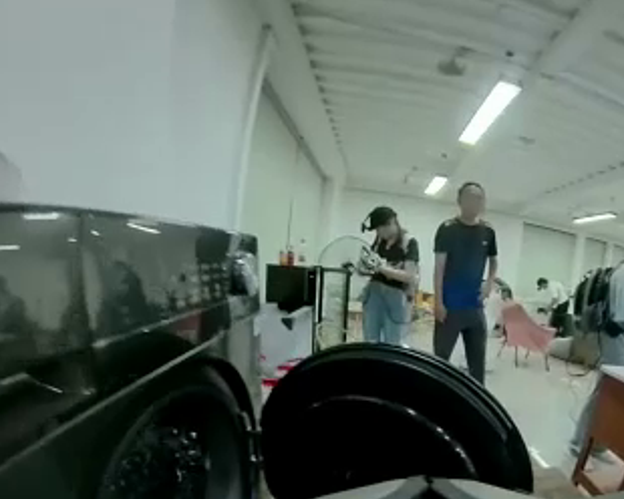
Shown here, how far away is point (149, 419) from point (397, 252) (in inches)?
89.12

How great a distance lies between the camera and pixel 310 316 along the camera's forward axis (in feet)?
6.849

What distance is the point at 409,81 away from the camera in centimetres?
288.2

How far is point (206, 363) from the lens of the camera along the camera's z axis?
37.5 cm

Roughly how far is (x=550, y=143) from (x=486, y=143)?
85.4 centimetres

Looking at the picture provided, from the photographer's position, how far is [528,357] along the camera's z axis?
3.650 m

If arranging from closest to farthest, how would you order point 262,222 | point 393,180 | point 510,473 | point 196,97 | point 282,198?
point 510,473
point 196,97
point 262,222
point 282,198
point 393,180

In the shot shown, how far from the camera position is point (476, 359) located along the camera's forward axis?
200.5cm

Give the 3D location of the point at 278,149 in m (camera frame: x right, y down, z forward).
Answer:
(-0.381, -1.072, 3.491)

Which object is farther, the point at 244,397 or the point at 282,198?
the point at 282,198

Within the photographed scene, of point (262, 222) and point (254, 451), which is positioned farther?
point (262, 222)

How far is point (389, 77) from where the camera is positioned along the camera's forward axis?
2911 millimetres

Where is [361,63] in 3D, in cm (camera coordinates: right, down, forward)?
(34.8, -175.7, 279.3)

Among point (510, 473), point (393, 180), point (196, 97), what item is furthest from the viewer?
point (393, 180)

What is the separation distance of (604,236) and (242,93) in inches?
236.59

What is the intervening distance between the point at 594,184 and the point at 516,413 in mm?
3757

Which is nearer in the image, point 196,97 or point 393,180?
point 196,97

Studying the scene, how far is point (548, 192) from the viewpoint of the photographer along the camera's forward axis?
13.991 feet

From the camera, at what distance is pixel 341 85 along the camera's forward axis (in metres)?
3.271

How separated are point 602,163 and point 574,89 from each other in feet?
6.294

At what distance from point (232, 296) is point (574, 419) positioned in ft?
9.767

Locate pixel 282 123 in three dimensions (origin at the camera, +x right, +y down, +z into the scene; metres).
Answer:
(-0.357, -1.363, 3.483)

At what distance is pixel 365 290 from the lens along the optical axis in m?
2.504
